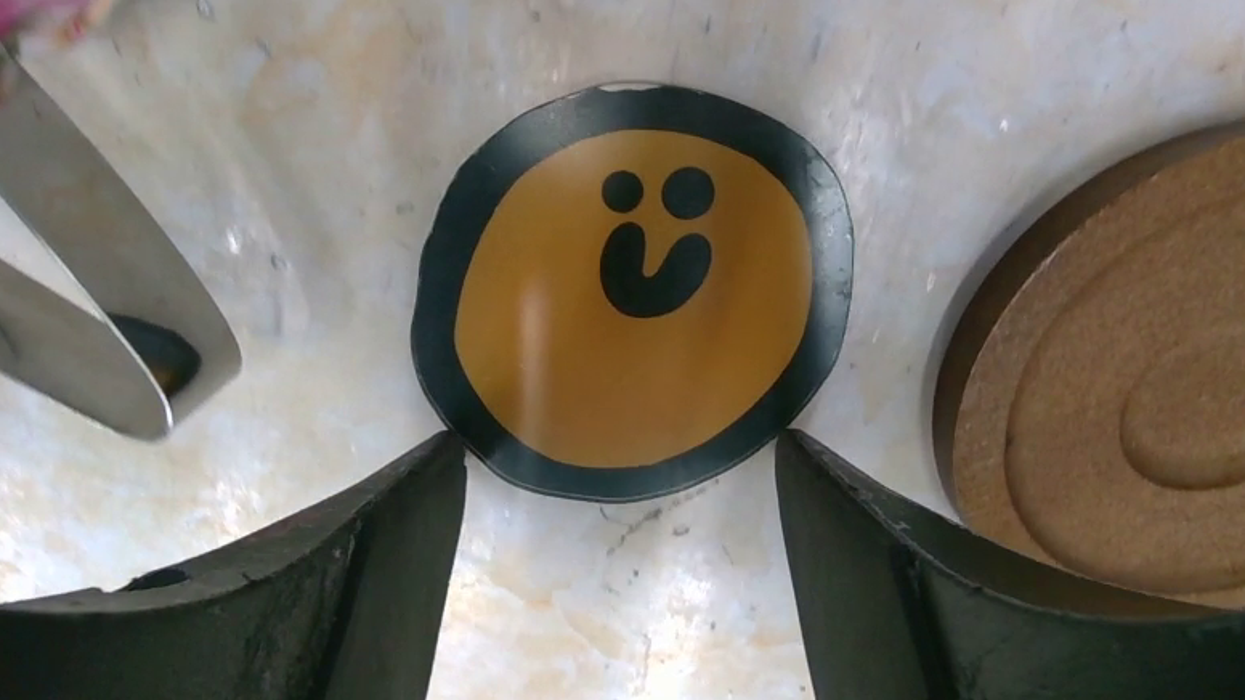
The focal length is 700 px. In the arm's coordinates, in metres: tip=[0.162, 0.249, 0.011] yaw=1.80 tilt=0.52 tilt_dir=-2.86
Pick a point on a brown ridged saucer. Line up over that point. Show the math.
Brown ridged saucer: pixel (1162, 392)
Where the gripper would land: (620, 443)
Offset right in the image: about 0.109 m
Offset up in the image: about 0.016 m
Image right, in the arm's axes = (cos(yaw), sin(yaw)) = (cos(1.80), sin(1.80)) = (-0.227, 0.974)
Image up, in the arm's axes = (-sin(yaw), cos(yaw)) = (-0.974, -0.227)
Move = offset right * image right + offset up * image up = 0.109 * (-0.227, 0.974) + 0.016 * (-0.974, -0.227) = (-0.040, 0.103) m
Target = tip + move = (0.162, 0.249) + (-0.040, 0.103) = (0.122, 0.352) m
Distance to move = sqrt((-0.040)^2 + 0.103^2) = 0.110 m
Lined up before the move (within 0.02 m)? 0.110 >= 0.02, so no
